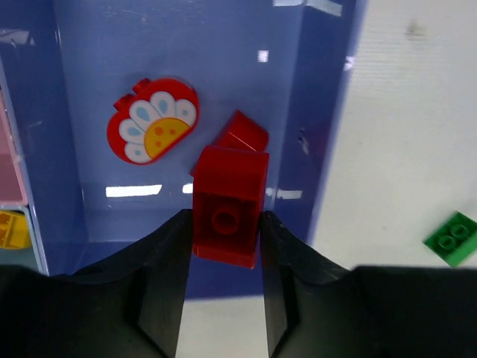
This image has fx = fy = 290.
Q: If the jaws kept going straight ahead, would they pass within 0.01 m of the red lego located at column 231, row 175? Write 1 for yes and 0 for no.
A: 0
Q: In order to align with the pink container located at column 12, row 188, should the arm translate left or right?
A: Left.
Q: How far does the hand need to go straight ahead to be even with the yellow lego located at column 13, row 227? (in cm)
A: 2.4 cm.
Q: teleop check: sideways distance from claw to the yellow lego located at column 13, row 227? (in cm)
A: Left by 15.4 cm.
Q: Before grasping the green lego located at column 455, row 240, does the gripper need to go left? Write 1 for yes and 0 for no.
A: 0
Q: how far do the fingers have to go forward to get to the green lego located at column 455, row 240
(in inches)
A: 2.3 in.
